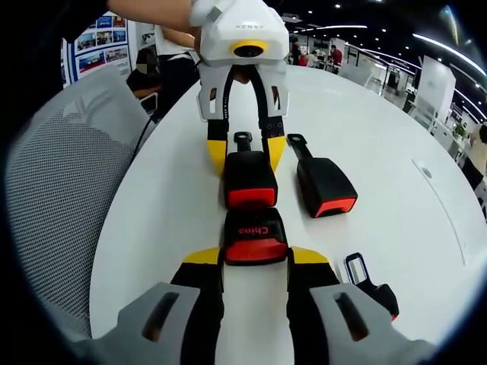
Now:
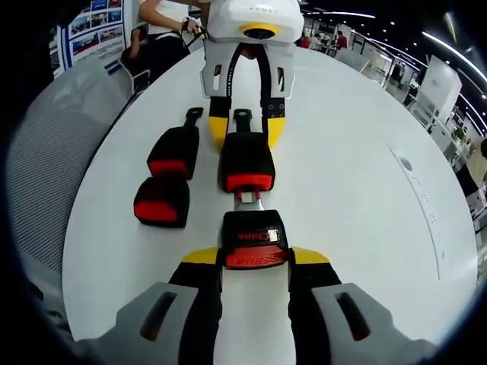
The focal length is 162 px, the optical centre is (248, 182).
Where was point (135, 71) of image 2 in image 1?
[142, 94]
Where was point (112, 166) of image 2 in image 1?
[155, 194]
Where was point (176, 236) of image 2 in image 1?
[275, 269]
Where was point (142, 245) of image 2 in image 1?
[232, 287]
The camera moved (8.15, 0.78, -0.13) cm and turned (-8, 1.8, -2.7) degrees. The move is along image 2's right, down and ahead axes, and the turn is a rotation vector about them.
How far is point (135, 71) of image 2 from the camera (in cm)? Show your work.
In image 1: (142, 94)
Lens distortion: too large to triangulate
Depth ≈ 109.7 cm
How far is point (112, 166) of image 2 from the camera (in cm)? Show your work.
In image 1: (155, 194)
Lens distortion: too large to triangulate
Depth ≈ 17.8 cm
